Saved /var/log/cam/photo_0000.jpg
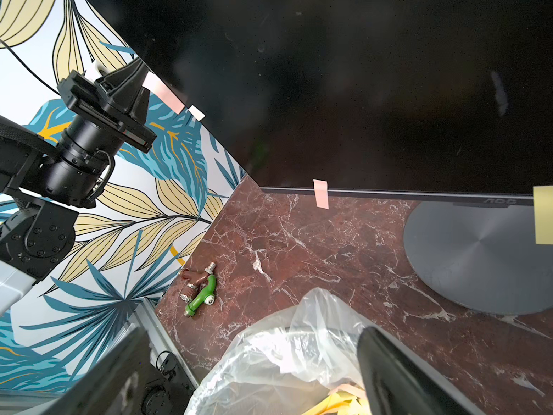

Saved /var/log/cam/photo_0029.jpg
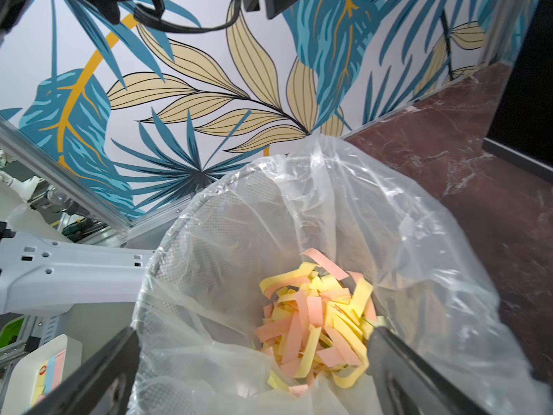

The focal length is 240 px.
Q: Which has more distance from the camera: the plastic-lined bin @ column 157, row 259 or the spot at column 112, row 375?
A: The plastic-lined bin @ column 157, row 259.
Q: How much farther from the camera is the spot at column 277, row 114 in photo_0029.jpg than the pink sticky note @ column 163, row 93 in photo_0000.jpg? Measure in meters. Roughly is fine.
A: 0.28 m.
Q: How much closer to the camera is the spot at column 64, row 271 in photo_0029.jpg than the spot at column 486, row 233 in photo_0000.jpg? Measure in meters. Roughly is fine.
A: 0.17 m.
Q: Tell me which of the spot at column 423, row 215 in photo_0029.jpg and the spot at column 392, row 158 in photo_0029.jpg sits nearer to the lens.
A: The spot at column 423, row 215 in photo_0029.jpg.
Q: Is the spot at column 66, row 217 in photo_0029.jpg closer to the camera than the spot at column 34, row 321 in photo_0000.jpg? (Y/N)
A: N.
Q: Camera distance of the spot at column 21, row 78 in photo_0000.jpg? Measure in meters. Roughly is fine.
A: Approximately 0.39 m.
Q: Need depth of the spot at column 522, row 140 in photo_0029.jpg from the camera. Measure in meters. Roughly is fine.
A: Approximately 0.25 m.
